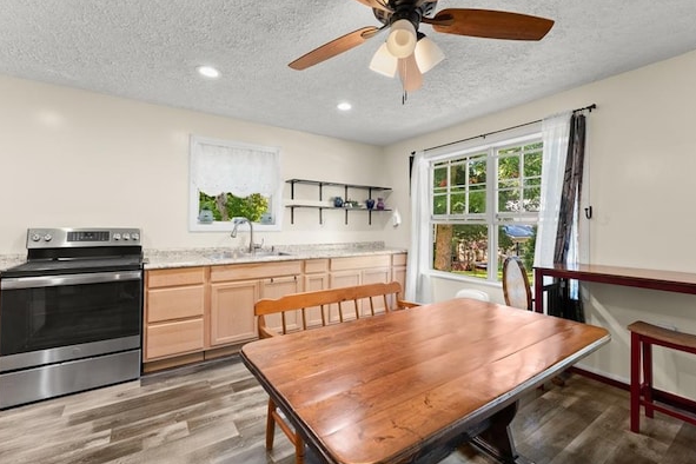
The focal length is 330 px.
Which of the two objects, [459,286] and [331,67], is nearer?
[331,67]

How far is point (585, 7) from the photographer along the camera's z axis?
66.6 inches

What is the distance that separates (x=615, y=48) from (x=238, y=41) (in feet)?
8.09

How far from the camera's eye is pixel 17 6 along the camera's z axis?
70.3 inches

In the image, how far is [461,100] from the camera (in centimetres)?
298

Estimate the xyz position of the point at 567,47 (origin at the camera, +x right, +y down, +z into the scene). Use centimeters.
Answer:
(143, -121, 207)

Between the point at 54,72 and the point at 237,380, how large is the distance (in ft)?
9.13

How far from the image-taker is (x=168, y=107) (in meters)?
3.26

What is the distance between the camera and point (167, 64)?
240cm

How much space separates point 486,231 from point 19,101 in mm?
4381

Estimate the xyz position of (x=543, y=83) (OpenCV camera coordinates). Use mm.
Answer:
(1601, -1218, 2600)

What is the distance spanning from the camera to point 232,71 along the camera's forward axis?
8.16 ft

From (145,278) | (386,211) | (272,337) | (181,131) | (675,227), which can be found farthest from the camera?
(386,211)

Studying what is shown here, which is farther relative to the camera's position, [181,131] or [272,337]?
[181,131]

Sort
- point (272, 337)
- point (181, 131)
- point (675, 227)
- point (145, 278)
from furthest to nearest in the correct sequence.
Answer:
point (181, 131) → point (145, 278) → point (675, 227) → point (272, 337)

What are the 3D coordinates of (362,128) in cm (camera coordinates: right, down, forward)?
(18, -125, 393)

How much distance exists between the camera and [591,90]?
8.51ft

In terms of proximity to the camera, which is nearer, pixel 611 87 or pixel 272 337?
pixel 272 337

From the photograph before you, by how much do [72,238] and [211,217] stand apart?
114cm

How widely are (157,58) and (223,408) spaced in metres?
2.46

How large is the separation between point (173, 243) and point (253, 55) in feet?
6.63

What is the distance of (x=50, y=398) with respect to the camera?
235 centimetres

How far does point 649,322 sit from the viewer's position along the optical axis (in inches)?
90.9
